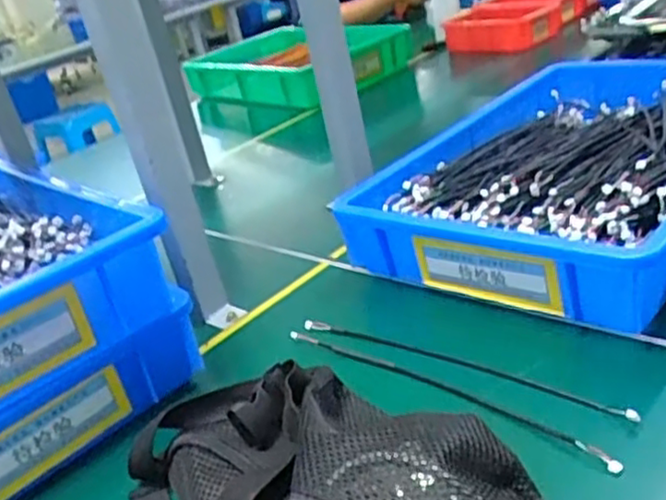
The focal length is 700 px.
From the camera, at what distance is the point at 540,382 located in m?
0.472

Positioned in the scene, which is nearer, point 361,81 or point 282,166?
point 282,166

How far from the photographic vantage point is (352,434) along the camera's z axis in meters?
0.372

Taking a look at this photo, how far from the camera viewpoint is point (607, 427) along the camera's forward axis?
1.403ft

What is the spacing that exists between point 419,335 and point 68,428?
27.1 cm

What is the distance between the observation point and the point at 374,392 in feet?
1.663

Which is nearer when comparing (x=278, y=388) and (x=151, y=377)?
(x=278, y=388)

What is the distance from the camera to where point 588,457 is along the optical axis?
408 millimetres

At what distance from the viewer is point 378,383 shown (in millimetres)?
515

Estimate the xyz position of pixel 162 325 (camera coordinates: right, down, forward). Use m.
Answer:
(-0.128, 0.056, 0.524)

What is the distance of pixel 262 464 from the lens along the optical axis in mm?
418

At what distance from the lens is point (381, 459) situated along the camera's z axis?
353 mm

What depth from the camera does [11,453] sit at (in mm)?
479

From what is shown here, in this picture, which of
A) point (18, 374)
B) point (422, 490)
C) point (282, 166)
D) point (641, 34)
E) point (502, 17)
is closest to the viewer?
point (422, 490)

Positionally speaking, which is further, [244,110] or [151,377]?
[244,110]

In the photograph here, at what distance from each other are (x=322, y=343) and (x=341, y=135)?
13.44 inches

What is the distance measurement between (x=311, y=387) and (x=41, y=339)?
0.596 feet

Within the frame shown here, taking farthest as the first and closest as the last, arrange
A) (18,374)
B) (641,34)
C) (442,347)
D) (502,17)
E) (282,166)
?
(502,17) → (282,166) → (641,34) → (442,347) → (18,374)

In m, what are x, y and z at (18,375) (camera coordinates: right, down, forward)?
(-0.208, 0.083, 0.463)

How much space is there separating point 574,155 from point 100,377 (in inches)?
17.89

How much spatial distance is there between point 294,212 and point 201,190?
14.5 cm

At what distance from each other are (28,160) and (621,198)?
695mm

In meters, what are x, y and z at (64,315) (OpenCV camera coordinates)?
(-0.180, 0.044, 0.468)
